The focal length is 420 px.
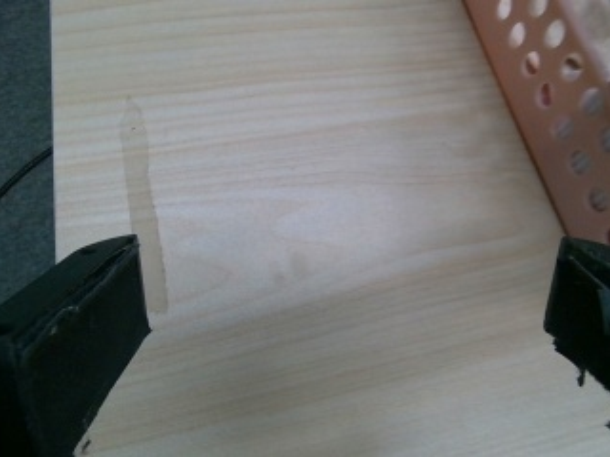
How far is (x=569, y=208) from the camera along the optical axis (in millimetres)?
160

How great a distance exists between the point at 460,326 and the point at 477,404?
27 mm

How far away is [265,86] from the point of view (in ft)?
0.586

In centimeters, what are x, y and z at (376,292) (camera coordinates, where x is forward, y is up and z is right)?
(15.2, -2.3, 2.6)

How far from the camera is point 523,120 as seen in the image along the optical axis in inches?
6.92

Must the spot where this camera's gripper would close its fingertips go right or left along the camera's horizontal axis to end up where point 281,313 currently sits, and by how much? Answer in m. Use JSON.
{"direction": "left", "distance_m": 0.019}

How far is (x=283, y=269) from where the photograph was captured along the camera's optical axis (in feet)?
0.501

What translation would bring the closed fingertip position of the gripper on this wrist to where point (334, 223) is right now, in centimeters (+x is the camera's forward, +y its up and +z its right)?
(4.7, 0.9, 0.1)

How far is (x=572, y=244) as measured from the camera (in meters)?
0.081

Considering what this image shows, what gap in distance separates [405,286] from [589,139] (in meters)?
0.083

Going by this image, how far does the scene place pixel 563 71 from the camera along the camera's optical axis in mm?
149

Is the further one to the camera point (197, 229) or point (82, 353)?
point (197, 229)

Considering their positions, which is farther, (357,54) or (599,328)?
(357,54)

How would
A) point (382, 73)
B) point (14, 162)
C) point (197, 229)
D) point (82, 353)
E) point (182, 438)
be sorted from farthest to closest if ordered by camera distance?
point (14, 162), point (382, 73), point (197, 229), point (182, 438), point (82, 353)

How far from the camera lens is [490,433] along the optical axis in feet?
0.456

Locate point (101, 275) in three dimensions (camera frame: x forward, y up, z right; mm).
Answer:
(74, -8, -36)

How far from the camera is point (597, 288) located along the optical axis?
7.5 cm

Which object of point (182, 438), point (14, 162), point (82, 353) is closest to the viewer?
point (82, 353)

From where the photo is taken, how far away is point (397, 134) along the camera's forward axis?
0.176 m

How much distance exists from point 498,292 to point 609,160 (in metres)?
0.058

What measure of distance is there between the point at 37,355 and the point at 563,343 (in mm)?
95

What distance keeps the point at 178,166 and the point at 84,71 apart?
0.062 m

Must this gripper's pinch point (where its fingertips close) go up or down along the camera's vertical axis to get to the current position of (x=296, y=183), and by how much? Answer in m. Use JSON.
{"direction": "up", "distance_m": 0.025}

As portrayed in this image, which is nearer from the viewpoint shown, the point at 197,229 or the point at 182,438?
the point at 182,438

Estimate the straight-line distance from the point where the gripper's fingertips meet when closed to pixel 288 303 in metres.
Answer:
0.043

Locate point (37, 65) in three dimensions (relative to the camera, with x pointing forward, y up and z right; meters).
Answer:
(0.932, 0.369, -0.606)
